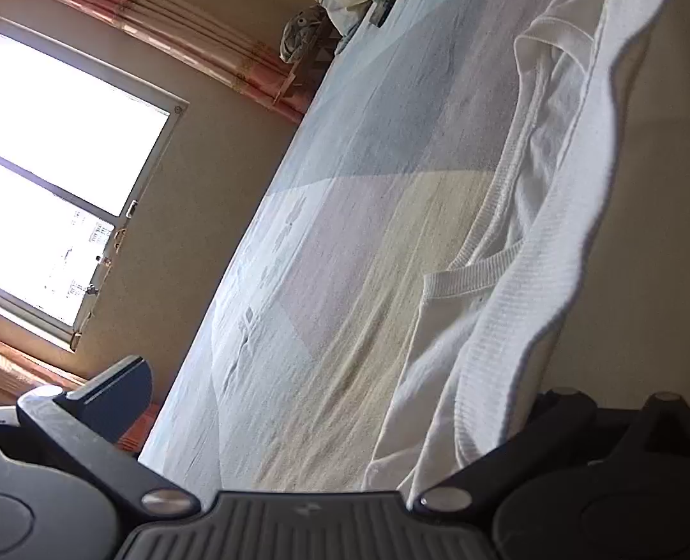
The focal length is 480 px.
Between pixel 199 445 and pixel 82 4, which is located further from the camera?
pixel 82 4

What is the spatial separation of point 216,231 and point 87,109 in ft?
3.13

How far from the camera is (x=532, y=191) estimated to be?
0.727ft

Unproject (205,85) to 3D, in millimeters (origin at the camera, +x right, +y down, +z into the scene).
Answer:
(-673, -949, 2123)

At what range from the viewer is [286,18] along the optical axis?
2114 mm

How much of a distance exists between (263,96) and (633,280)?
2.18m

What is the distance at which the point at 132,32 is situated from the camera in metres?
1.87

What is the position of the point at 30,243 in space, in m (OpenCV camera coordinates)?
(-1.651, -0.173, 2.112)

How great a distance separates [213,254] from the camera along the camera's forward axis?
2.26 meters

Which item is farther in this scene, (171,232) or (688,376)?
(171,232)

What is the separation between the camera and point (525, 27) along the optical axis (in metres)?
0.29

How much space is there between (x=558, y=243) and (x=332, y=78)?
45.03 inches

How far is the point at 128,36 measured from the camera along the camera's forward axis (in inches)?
77.81

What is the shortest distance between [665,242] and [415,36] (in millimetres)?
492

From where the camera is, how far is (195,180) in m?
2.19

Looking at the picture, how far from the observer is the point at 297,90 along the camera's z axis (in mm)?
1999

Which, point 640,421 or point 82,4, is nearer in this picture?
point 640,421

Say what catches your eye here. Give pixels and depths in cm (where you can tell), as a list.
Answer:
- pastel bedsheet [375,177]
- white ribbed garment [560,228]: 13.0 cm
